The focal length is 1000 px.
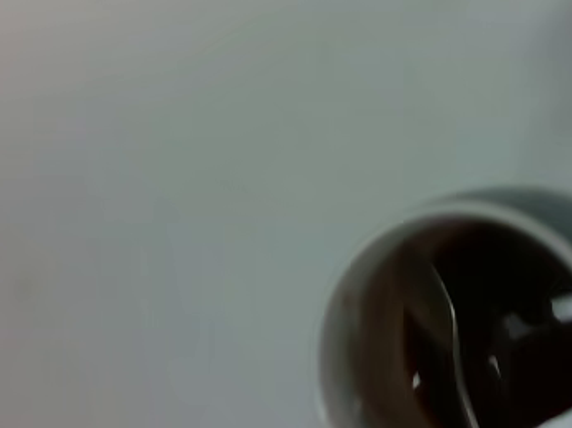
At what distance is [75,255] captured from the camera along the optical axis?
1.347ft

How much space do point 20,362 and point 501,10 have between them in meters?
0.24

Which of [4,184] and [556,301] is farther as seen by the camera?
[4,184]

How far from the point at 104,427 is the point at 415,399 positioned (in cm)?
14.2

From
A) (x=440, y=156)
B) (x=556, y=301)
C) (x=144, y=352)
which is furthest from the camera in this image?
(x=144, y=352)

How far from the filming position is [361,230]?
355 mm

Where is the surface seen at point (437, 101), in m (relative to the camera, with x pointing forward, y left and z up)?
(0.343, -0.052, 0.038)

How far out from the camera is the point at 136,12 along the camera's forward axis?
40.2 cm

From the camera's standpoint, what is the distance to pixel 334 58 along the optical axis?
361 millimetres

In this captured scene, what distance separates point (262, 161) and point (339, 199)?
0.04 meters

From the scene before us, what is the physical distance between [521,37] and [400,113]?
48 mm

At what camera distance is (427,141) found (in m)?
0.34

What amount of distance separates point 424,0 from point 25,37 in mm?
177

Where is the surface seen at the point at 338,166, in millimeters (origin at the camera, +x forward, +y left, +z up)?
(359, -19, 17)

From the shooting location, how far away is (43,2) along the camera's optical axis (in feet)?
1.39

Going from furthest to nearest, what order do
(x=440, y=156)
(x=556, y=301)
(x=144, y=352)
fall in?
(x=144, y=352) → (x=440, y=156) → (x=556, y=301)

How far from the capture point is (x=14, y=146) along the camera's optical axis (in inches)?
16.82

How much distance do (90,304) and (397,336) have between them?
5.84 inches

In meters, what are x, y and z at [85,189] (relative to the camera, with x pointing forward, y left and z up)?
(0.410, 0.082, 0.010)

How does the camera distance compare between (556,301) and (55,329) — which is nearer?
(556,301)

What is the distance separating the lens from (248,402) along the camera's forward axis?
372 millimetres

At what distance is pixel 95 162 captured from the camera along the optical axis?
16.07 inches
